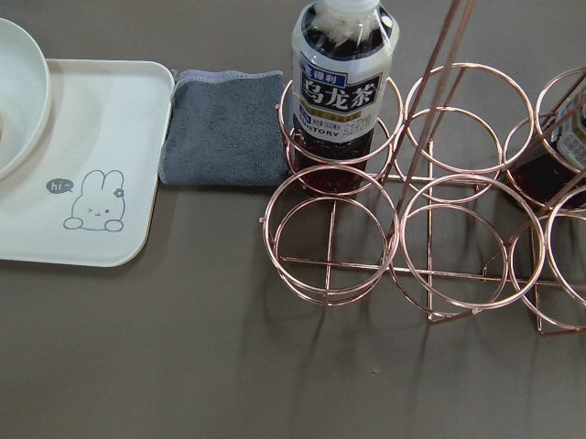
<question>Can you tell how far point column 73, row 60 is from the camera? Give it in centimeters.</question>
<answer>Roughly 45.6 cm from the viewpoint.</answer>
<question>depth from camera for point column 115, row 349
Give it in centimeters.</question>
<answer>Around 36.9 cm.</answer>
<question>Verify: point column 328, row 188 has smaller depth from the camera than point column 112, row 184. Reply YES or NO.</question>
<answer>YES</answer>
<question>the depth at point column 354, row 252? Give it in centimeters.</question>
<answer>About 38.0 cm.</answer>
